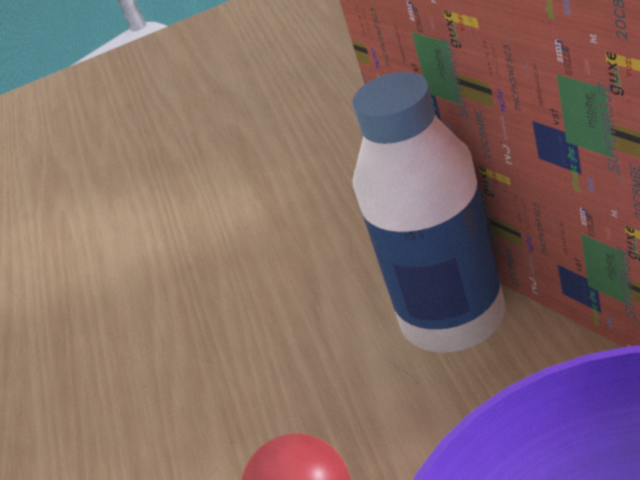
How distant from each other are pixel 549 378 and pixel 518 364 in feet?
0.241

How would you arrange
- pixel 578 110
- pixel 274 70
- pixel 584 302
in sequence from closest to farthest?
pixel 578 110, pixel 584 302, pixel 274 70

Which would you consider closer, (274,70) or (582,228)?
(582,228)

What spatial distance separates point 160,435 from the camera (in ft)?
1.418

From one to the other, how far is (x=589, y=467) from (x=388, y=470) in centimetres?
8.3

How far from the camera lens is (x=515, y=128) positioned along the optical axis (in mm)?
361

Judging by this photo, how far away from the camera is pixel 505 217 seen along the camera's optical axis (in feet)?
1.327

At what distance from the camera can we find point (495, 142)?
1.236 ft

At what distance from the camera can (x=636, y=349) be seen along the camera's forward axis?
0.327 metres

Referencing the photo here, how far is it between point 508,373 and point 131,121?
0.375 metres

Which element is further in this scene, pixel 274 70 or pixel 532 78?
pixel 274 70

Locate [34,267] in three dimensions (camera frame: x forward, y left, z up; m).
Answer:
(0.567, 0.172, -0.017)

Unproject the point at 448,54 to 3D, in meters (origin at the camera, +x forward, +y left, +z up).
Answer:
(0.366, -0.050, 0.072)

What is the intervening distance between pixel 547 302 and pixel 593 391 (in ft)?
0.294

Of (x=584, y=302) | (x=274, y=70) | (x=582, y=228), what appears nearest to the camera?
(x=582, y=228)

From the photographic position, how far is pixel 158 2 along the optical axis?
2.895m

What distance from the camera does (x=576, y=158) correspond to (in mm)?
343

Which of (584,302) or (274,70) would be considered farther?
(274,70)

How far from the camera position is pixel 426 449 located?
384 millimetres

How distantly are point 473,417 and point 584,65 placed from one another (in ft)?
0.409

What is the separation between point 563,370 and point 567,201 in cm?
7.0

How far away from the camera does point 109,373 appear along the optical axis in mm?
475

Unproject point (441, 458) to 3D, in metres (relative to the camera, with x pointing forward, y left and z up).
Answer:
(0.318, -0.041, -0.074)
